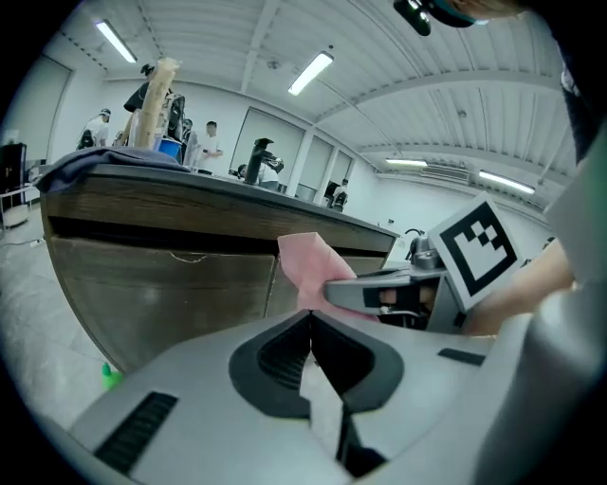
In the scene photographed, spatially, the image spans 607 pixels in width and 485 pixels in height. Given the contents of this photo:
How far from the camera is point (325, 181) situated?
13.149 feet

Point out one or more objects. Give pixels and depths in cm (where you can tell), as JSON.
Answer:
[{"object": "pink cloth", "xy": [308, 270], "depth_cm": 18.6}, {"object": "cabinet doors", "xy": [162, 289]}]

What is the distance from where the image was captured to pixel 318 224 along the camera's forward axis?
0.236m

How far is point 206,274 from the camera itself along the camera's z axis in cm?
17.6

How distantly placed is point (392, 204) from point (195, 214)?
5.303 m

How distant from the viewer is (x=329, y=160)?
3883 millimetres

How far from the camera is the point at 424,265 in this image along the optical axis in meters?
0.101

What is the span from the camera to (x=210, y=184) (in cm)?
13.7

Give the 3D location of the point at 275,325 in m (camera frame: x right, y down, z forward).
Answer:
(-0.018, 0.049, 0.077)

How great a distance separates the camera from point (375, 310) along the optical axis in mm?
120

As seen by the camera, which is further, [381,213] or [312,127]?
[381,213]

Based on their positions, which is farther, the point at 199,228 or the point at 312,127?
the point at 312,127

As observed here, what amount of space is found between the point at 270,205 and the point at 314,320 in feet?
0.485

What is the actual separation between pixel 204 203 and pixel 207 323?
20.8cm

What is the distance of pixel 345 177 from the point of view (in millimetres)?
4319

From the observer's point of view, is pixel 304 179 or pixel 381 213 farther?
pixel 381 213

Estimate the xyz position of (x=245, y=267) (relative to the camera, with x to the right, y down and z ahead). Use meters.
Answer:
(-0.092, 0.039, 0.205)

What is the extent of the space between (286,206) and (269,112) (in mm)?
4004
